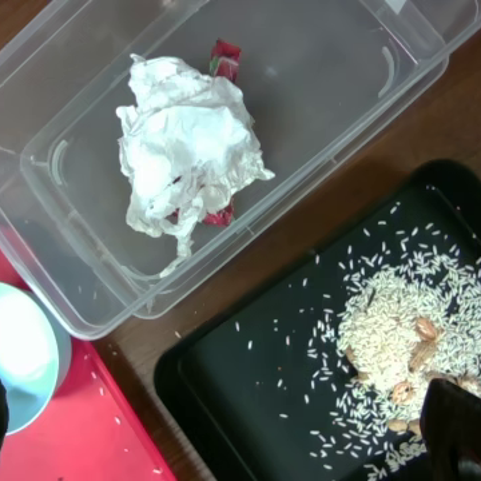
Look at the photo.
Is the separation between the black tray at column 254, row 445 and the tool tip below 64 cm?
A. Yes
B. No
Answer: A
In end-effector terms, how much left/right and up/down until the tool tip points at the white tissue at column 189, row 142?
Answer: 2.0 cm left, 0.5 cm up.
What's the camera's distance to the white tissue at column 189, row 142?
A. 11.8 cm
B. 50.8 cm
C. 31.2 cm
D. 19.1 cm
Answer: C
